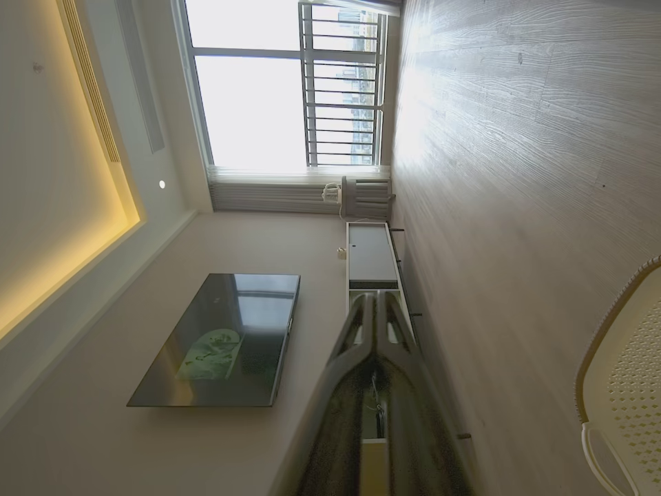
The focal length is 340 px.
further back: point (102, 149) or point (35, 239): point (102, 149)
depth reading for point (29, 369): 2.29 metres
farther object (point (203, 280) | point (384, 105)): point (384, 105)
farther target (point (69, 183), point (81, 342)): point (69, 183)
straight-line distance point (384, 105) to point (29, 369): 3.46 metres
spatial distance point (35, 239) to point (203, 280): 1.15 metres
